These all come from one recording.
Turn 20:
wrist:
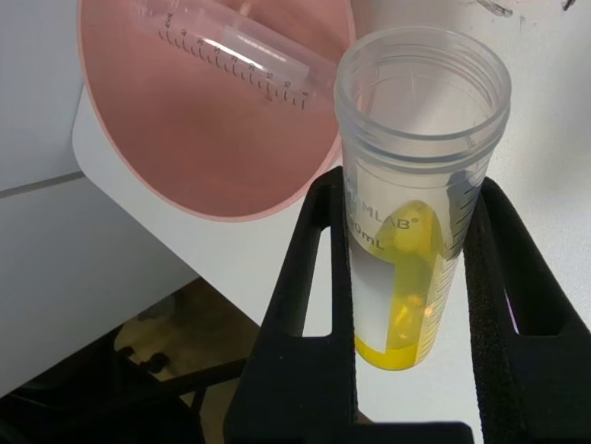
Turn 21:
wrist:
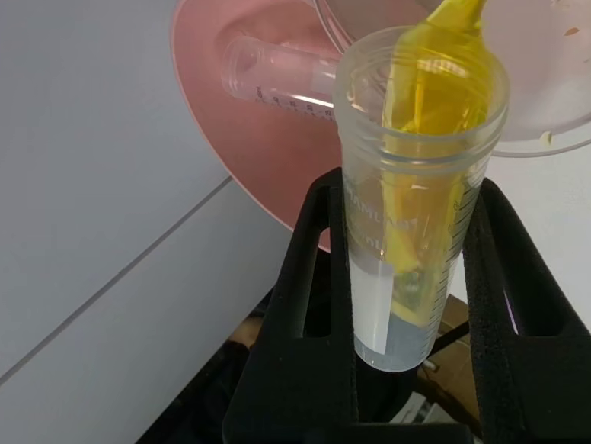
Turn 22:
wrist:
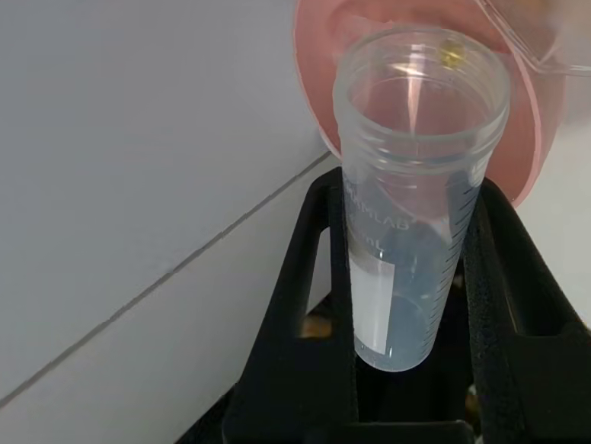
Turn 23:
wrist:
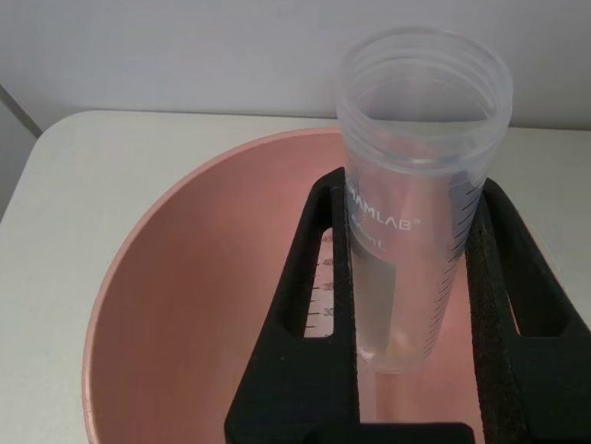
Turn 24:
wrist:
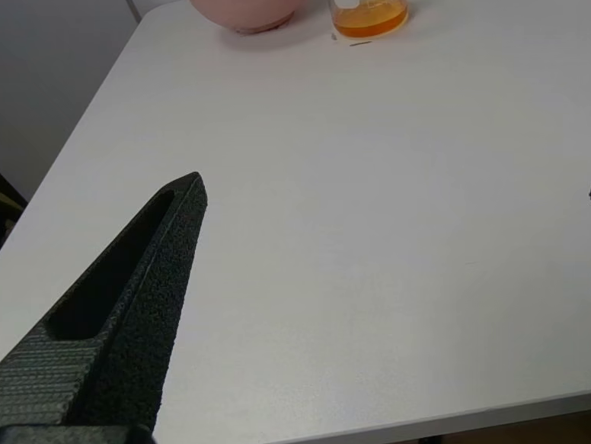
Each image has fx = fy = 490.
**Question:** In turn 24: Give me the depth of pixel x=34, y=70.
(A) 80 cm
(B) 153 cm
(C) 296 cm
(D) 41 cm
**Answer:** A

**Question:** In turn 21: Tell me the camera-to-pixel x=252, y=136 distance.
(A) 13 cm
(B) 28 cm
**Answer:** B

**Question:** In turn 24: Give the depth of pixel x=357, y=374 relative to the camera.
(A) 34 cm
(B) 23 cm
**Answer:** B

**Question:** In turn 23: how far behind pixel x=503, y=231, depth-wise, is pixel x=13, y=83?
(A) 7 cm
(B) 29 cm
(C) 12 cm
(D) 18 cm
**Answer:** D

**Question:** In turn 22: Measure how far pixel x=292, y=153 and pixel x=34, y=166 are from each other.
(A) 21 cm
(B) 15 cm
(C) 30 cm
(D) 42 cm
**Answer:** A

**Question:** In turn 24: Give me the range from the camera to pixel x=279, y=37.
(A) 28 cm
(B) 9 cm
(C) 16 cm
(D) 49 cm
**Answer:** D

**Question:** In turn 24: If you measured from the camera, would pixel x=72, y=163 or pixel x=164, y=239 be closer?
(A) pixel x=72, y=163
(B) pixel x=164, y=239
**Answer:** B

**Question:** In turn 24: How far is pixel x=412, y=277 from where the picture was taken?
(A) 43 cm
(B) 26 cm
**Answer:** B

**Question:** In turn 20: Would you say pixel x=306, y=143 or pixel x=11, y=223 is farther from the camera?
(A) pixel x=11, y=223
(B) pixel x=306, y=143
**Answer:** A

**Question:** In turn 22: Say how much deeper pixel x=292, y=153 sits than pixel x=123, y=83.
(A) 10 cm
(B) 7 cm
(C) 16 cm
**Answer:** C

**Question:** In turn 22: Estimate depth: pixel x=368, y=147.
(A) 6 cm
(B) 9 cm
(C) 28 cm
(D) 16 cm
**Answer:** B

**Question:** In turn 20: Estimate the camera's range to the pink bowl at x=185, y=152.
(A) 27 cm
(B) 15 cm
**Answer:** A

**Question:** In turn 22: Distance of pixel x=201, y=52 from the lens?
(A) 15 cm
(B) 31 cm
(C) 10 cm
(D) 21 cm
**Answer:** B

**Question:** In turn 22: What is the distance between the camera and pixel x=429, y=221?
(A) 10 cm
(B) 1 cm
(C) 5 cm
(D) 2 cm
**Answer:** A

